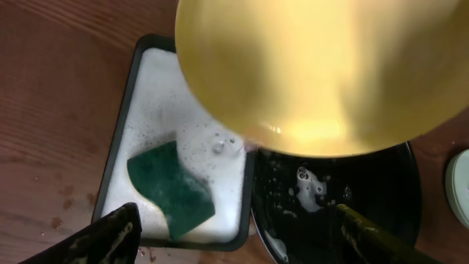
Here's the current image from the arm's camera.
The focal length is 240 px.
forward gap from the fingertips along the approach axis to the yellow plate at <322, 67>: 0.10 meters
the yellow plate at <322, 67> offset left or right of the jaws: right: 0.06 meters
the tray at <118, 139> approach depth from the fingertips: 0.20 meters
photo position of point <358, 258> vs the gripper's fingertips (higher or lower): lower
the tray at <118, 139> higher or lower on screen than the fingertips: higher
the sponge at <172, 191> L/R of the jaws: left
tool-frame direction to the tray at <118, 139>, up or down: down
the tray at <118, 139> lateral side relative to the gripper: left
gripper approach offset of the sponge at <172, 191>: 0.17 meters
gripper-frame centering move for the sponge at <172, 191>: left: 0.08 meters, down: 0.13 meters
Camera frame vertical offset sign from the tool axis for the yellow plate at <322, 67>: up
